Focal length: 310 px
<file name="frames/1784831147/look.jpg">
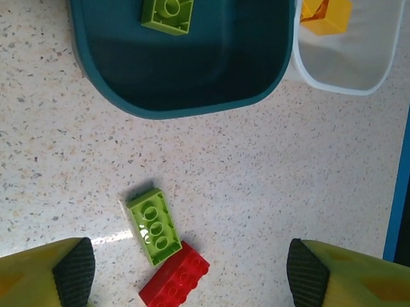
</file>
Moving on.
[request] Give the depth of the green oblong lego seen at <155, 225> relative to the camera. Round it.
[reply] ~27 cm
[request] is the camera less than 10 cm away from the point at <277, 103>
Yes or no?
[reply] no
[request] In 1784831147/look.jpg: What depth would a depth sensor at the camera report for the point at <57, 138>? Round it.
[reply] ~22 cm
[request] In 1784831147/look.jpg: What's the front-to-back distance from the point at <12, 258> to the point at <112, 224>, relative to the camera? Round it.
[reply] ~18 cm
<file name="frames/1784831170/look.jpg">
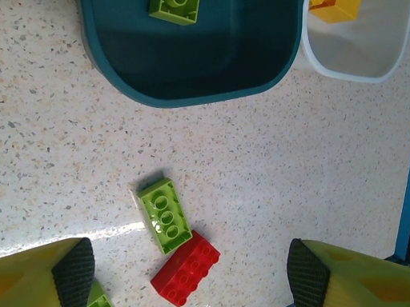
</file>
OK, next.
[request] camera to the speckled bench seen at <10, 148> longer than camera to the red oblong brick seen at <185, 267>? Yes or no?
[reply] no
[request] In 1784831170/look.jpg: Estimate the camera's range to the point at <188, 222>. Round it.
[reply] ~30 cm
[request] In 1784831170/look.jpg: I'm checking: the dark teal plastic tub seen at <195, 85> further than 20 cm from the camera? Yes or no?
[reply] yes
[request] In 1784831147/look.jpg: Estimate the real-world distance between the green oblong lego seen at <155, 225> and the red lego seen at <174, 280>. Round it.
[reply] ~5 cm
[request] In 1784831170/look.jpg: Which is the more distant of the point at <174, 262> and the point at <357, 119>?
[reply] the point at <357, 119>
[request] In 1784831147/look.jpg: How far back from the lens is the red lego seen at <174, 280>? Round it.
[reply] ~29 cm
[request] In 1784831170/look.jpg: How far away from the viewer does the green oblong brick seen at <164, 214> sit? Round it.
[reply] ~28 cm
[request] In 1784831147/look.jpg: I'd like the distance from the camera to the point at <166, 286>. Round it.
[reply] ~28 cm
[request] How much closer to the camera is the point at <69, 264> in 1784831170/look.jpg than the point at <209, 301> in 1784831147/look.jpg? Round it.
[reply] 27 cm
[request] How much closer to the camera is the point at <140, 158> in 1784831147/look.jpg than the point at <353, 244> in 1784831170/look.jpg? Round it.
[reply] 23 cm
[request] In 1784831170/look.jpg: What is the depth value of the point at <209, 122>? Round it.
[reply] ~29 cm
